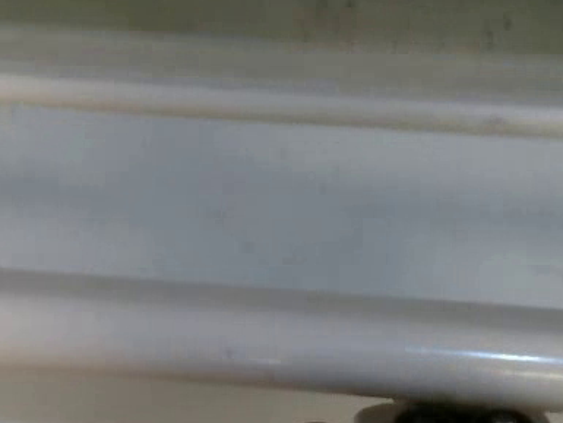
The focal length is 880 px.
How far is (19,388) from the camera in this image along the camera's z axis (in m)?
0.32

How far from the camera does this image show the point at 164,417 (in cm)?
31.4

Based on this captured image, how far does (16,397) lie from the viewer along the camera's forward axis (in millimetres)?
317

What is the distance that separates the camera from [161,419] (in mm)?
313

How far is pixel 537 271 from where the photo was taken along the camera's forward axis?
34.3 cm

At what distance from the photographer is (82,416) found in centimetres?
31.3
